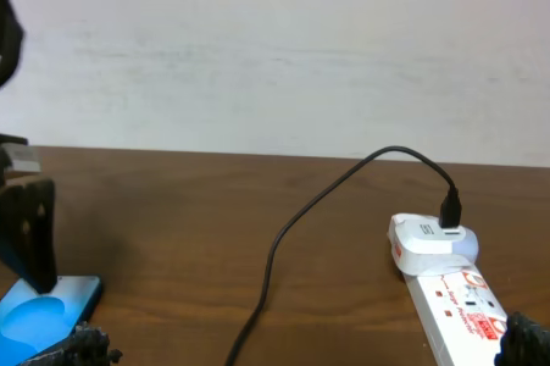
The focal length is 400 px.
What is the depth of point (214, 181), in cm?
53.1
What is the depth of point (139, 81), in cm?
55.8
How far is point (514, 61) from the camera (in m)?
0.535
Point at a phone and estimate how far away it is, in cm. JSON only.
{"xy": [32, 319], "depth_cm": 30.3}
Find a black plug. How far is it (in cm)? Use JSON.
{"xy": [451, 205], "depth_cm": 33.4}
